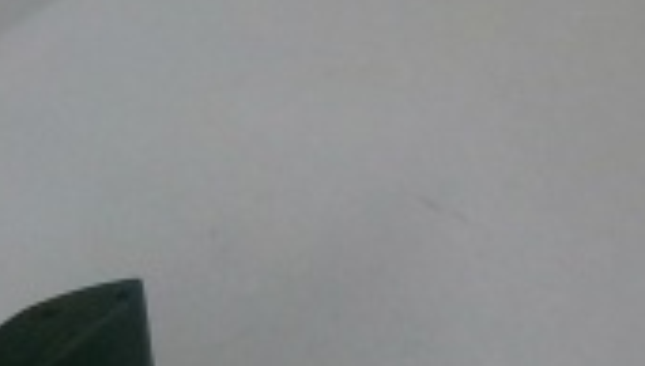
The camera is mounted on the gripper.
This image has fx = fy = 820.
camera-to-point x=337, y=35 minus camera-to-point x=13, y=205? A rough figure will do. Write numbers in words.
thirty-nine millimetres
depth of point x=220, y=194
A rough figure will do. Write numbers in words.
one hundred sixty-six millimetres
Need to know how much deeper point x=137, y=28 is than point x=284, y=198. A rough figure will do. Write numbers in words.
thirty-one millimetres
